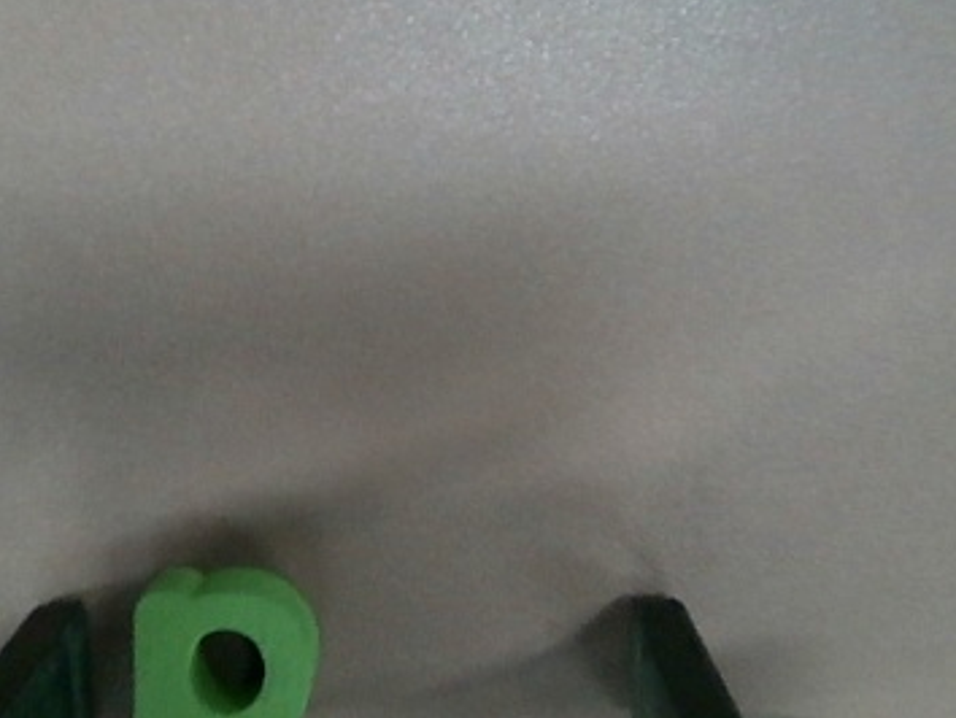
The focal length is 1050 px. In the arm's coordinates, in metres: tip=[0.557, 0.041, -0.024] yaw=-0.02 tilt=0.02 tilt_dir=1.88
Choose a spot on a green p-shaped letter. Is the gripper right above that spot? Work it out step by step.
Green p-shaped letter: pixel (195, 716)
Where the gripper would land: (363, 630)
Error right in the picture ≈ -0.021 m
Error up in the picture ≈ 0.000 m
Picture right, in the arm's axes = (cos(yaw), sin(yaw)) = (cos(-0.02), sin(-0.02)) = (1.000, -0.020)
Picture up, in the arm's axes = (-sin(yaw), cos(yaw)) = (0.020, 1.000)
Move = error right × picture right + error up × picture up = -0.021 × (1.000, -0.020) + 0.000 × (0.020, 1.000) = (-0.021, 0.000) m
New position = tip + move = (0.557, 0.041) + (-0.021, 0.000) = (0.536, 0.041) m
Distance to move = √((-0.021)² + 0.000²) = 0.021 m
Lined up (within 0.02 m)? 0.021 ≥ 0.02, so no
